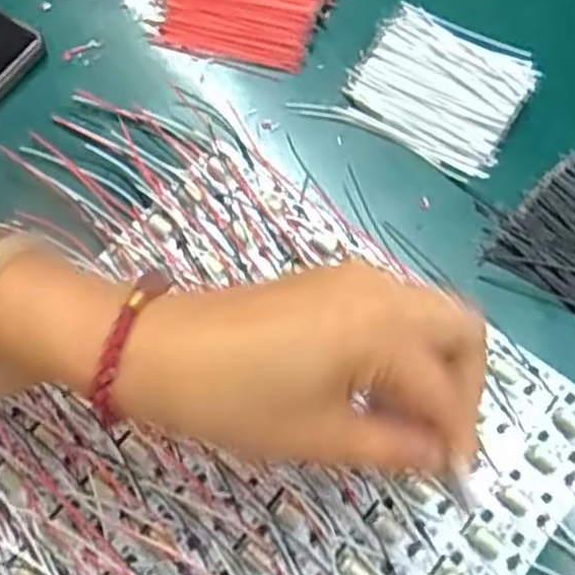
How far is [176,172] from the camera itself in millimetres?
396

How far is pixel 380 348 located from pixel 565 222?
18.0 centimetres

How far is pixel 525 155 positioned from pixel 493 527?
190 millimetres

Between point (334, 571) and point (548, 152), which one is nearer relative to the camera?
point (334, 571)

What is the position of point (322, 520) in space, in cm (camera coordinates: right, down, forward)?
(1.5, 10.1, 32.8)

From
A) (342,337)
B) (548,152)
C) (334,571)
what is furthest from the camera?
(548,152)

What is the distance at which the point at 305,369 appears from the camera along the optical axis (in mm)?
242

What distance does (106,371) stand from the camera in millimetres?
242

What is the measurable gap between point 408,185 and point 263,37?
0.398 feet

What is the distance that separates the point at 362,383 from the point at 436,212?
0.563 ft

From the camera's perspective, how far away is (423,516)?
32.9cm

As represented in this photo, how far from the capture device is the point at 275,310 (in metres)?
0.25

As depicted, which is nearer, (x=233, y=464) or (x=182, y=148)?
(x=233, y=464)

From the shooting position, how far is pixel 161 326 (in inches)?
9.75

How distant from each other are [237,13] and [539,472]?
0.961ft

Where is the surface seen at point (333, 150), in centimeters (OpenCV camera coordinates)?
(2.5, -7.3, 40.7)

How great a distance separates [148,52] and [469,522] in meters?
0.30

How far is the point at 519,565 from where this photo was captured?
0.32 meters

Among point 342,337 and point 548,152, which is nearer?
point 342,337

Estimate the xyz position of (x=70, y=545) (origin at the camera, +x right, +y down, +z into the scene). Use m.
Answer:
(-0.092, 0.110, 0.319)

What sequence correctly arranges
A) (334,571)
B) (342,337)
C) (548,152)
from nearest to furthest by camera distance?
(342,337)
(334,571)
(548,152)

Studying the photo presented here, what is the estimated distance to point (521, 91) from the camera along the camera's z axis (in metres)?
0.40

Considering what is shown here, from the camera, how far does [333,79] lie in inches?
16.62
